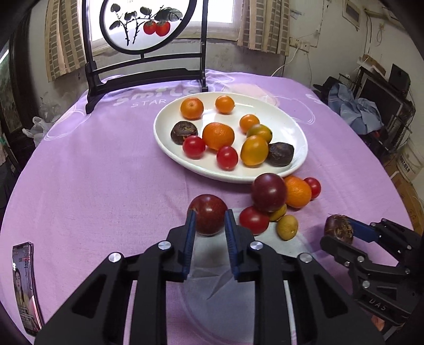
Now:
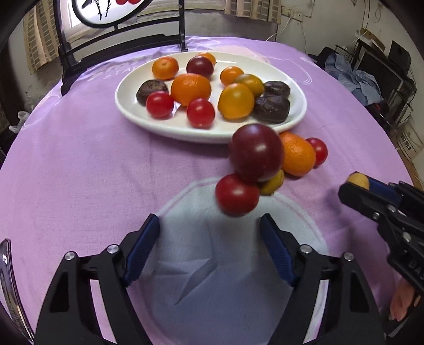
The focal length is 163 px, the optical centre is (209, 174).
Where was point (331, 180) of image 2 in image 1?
[323, 210]
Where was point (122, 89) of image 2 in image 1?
[157, 125]
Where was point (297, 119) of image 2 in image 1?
[299, 163]
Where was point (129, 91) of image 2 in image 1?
[161, 126]
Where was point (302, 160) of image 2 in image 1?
[301, 198]
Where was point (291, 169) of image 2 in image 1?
[292, 203]
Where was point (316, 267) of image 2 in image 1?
on the gripper
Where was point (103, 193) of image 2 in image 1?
[147, 215]
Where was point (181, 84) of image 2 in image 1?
[213, 132]
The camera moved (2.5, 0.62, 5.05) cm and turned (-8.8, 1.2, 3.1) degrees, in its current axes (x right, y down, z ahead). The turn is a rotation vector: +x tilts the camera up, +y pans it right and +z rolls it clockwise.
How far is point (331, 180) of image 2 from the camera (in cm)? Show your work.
Same point in image 1: (323, 210)
Lens distortion: too large to triangulate
Depth ≈ 14.2 cm
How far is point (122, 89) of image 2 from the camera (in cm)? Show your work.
Same point in image 1: (157, 125)
Lens distortion: too large to triangulate
Depth ≈ 16.8 cm
